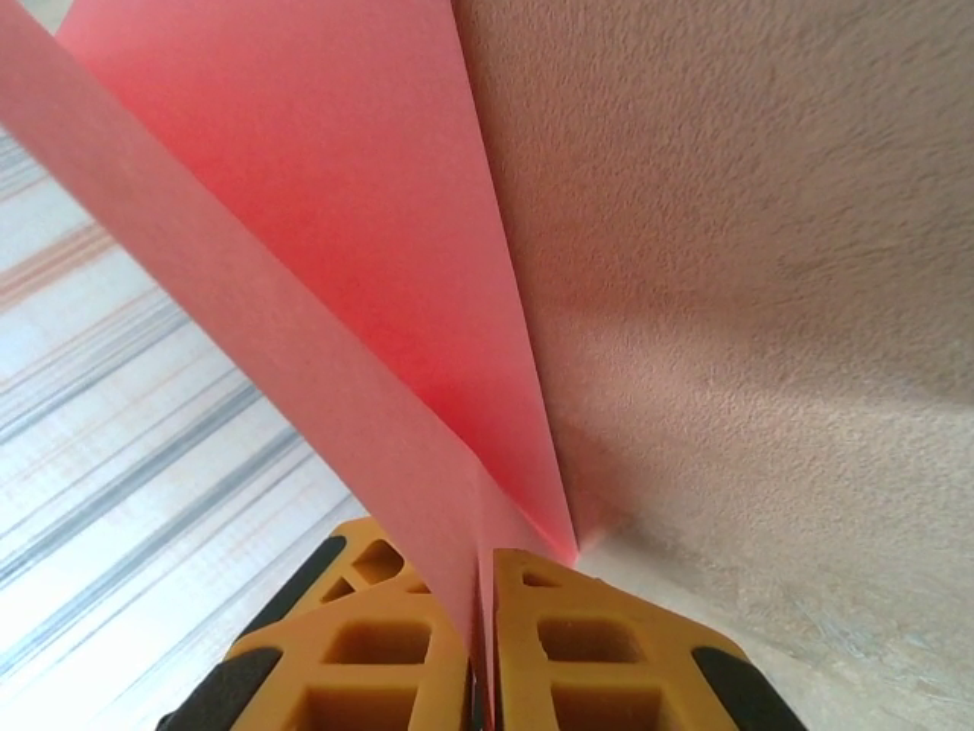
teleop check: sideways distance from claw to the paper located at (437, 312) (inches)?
0.4 in to the left

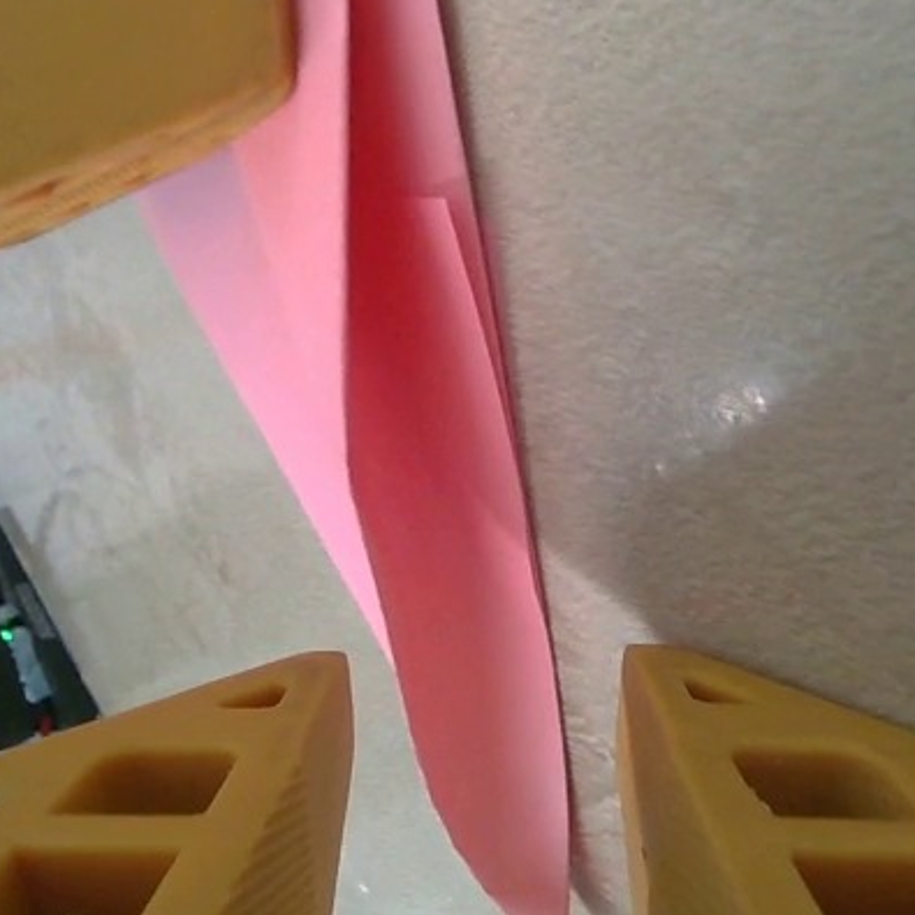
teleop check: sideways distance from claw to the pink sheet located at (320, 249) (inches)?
0.8 in to the left

